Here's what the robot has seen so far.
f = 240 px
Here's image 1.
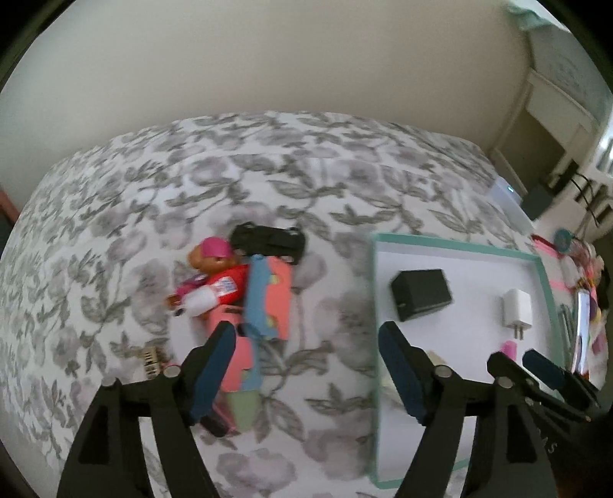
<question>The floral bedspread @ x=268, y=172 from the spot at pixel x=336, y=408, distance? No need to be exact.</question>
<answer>roughly 11 inches</answer>
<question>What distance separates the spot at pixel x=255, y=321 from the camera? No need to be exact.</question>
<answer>I'd estimate 7 inches.</answer>
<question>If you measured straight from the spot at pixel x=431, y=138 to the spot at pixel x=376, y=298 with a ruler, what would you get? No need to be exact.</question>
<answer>Best guess: 16 inches.</answer>
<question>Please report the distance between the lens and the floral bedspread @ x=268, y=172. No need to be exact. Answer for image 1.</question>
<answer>About 12 inches from the camera.</answer>
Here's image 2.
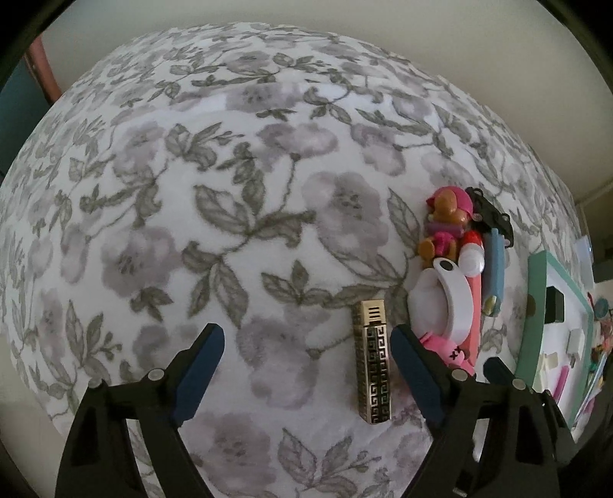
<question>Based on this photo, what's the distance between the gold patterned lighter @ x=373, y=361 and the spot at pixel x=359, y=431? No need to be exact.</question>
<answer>Close to 2 inches.</answer>
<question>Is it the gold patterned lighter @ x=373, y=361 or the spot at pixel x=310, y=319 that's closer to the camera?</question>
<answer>The gold patterned lighter @ x=373, y=361, I think.</answer>
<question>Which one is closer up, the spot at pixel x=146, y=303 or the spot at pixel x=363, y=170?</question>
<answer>The spot at pixel x=146, y=303 is nearer the lens.</answer>
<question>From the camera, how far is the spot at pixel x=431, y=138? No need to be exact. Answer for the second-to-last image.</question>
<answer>15 inches, roughly.</answer>
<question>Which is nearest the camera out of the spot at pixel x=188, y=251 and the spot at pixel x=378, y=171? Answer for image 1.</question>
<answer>The spot at pixel x=188, y=251 is closer.</answer>
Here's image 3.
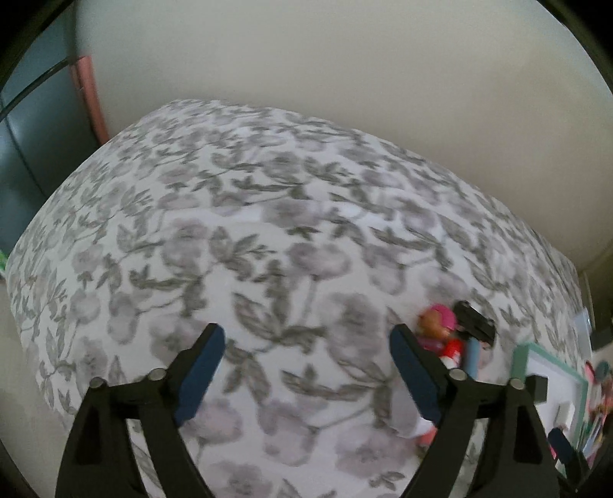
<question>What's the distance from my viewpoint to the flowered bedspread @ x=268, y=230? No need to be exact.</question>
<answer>Looks like 11 inches.</answer>
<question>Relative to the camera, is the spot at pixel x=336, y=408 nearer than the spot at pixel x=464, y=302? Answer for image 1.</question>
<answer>yep</answer>
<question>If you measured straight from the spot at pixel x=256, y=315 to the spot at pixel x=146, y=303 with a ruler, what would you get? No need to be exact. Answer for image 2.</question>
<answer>It's about 3 inches.</answer>
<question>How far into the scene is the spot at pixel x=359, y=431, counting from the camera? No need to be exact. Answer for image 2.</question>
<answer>I'd say 5 inches.</answer>
